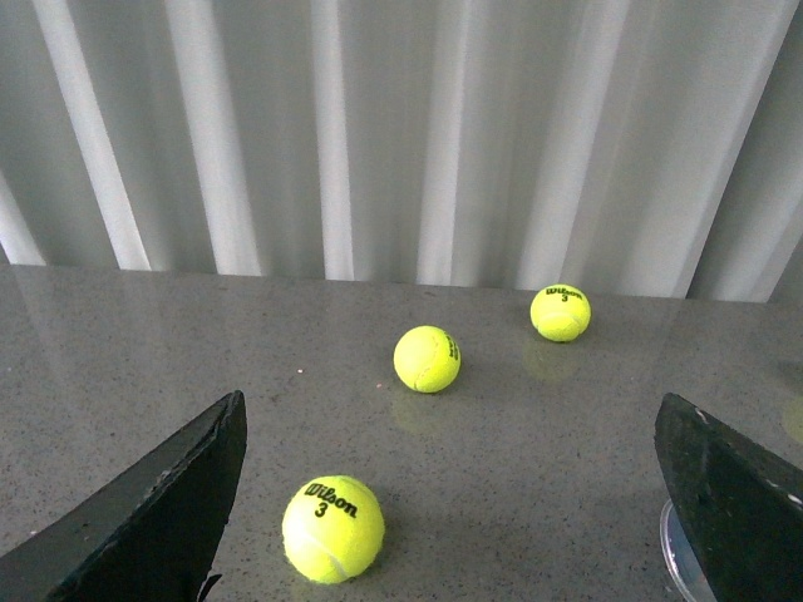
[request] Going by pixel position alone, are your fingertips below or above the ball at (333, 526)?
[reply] above
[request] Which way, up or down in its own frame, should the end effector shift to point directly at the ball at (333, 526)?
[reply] down
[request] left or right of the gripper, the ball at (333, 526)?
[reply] left
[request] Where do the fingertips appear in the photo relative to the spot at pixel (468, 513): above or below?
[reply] above
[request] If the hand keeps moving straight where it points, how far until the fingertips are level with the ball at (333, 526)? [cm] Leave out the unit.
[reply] 12.6
